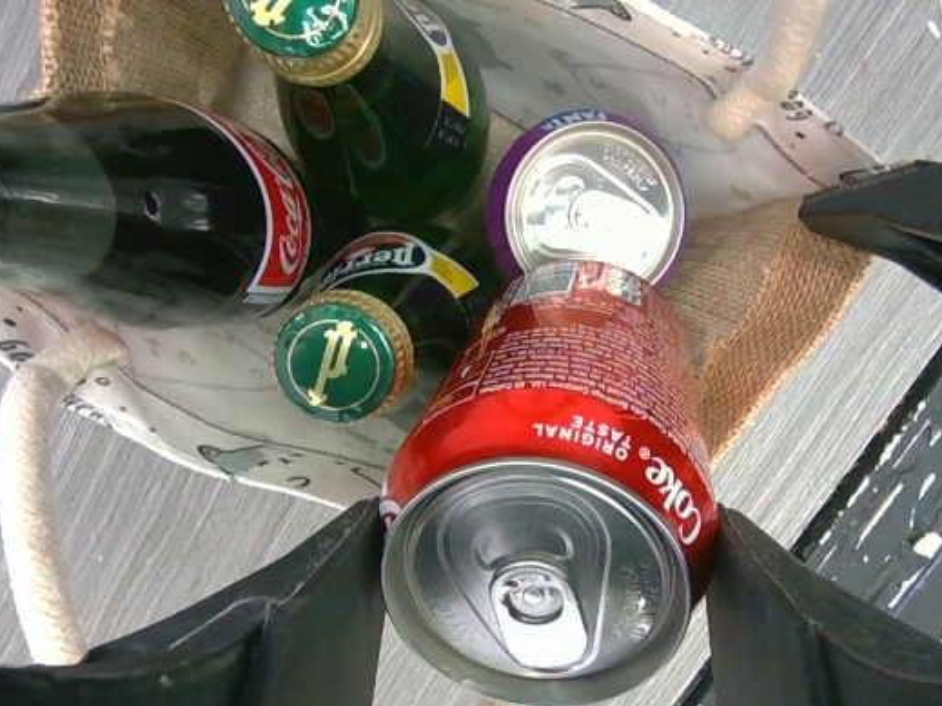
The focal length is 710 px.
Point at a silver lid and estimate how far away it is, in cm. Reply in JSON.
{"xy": [599, 191], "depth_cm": 21.0}
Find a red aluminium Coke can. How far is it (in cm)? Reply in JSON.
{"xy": [554, 492], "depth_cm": 11.2}
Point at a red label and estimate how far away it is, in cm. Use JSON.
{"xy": [284, 218], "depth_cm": 18.5}
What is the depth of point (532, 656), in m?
0.127
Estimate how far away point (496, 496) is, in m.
0.113
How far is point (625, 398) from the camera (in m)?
0.121
